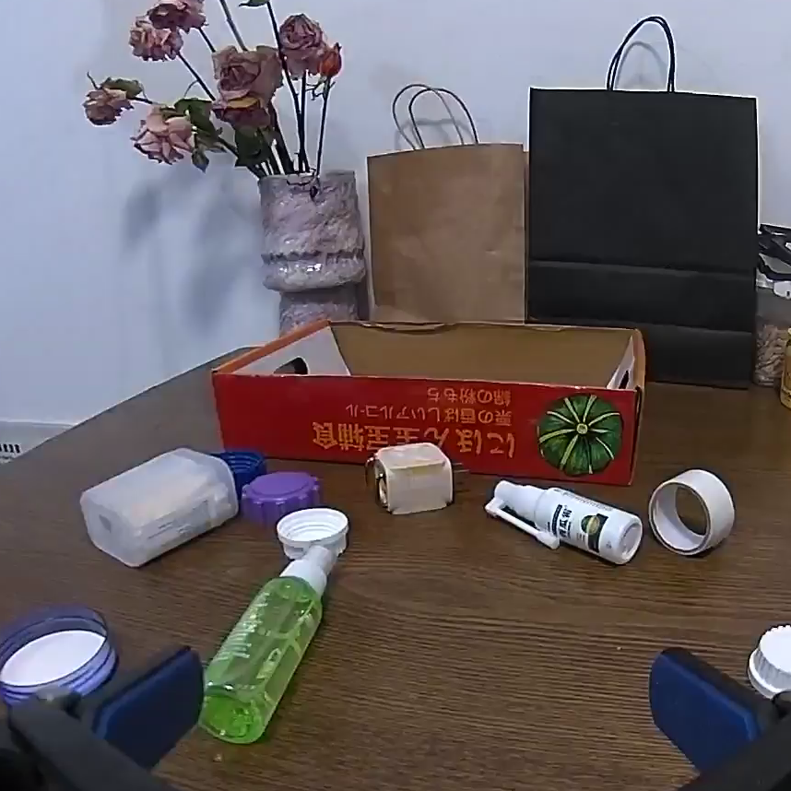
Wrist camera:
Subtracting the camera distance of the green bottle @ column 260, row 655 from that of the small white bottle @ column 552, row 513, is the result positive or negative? positive
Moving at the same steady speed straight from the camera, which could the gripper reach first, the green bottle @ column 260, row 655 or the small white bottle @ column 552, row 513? the green bottle
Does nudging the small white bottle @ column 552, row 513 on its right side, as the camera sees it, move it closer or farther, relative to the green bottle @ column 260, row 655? closer
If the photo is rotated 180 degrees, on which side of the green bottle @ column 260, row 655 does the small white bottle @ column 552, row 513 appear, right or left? left
